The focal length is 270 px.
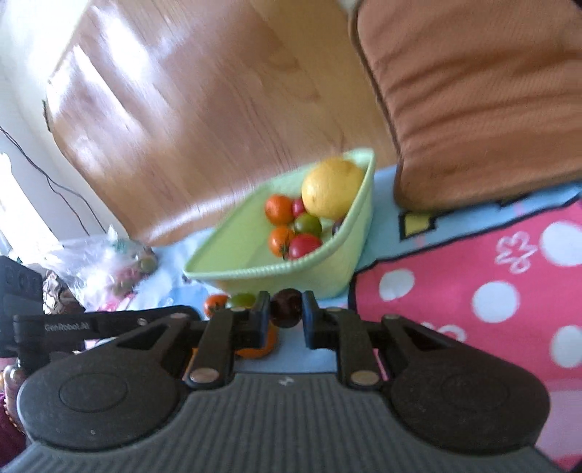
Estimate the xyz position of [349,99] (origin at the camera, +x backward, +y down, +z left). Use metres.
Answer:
(-0.330, -0.183, -0.090)

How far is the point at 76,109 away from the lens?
0.460 metres

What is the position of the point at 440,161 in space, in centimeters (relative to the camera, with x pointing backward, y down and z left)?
(-23.1, -7.2, -15.6)

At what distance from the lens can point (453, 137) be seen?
0.835ft

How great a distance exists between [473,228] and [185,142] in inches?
18.00

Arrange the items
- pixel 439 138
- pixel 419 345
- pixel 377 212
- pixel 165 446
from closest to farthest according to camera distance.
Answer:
1. pixel 165 446
2. pixel 419 345
3. pixel 377 212
4. pixel 439 138

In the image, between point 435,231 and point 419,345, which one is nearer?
point 419,345

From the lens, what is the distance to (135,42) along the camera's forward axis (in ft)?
1.066

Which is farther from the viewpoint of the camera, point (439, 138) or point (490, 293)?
point (439, 138)

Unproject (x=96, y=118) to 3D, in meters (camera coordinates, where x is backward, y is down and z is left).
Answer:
(-0.468, -0.261, 0.423)

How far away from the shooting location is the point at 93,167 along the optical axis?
23.03 inches

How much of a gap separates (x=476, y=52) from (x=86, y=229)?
41.61 inches

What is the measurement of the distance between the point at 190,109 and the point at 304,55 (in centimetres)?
20.7

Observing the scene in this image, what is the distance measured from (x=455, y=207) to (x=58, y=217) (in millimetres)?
983

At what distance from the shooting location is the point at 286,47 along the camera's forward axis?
0.296m

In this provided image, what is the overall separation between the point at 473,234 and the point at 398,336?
12.8cm

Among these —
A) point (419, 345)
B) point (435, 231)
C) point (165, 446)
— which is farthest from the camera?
point (435, 231)

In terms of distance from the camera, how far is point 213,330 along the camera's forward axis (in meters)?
0.081

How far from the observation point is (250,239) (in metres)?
0.322

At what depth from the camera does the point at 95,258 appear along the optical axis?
47.4 cm

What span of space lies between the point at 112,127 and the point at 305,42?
44.6 centimetres

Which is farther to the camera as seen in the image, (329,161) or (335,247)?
(329,161)

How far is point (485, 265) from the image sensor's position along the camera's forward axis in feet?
0.429
